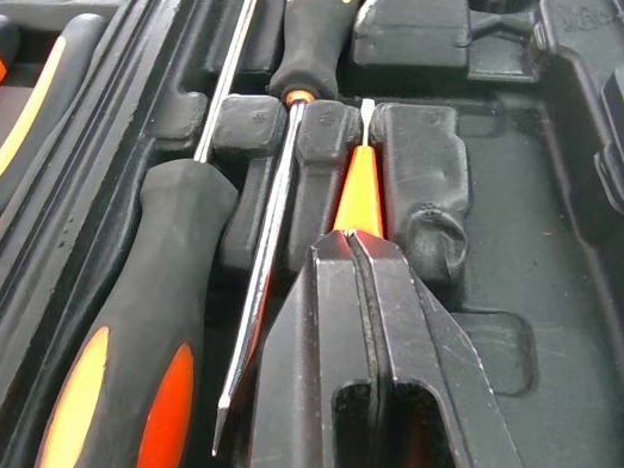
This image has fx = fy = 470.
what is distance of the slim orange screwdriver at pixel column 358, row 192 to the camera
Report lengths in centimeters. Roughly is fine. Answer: 12 centimeters
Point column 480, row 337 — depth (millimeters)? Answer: 109 millimeters
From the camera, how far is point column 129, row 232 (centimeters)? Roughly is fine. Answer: 11 centimeters
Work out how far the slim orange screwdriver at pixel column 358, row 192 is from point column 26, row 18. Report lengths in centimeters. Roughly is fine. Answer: 14 centimeters
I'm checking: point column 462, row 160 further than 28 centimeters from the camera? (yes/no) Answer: no
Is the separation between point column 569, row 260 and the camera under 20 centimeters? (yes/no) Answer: yes
